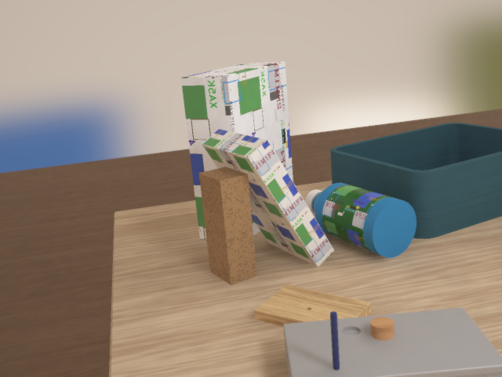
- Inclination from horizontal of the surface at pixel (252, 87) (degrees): 90
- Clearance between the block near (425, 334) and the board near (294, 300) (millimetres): 9
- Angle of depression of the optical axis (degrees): 16
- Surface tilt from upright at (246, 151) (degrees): 60
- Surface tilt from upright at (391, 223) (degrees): 0
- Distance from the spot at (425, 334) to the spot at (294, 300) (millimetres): 140
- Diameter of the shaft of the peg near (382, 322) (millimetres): 17
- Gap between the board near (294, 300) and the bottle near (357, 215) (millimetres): 98
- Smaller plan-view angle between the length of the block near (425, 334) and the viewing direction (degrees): 90
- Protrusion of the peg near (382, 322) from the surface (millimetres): 10
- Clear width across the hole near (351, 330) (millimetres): 14
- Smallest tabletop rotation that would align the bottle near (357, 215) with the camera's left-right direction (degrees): 59
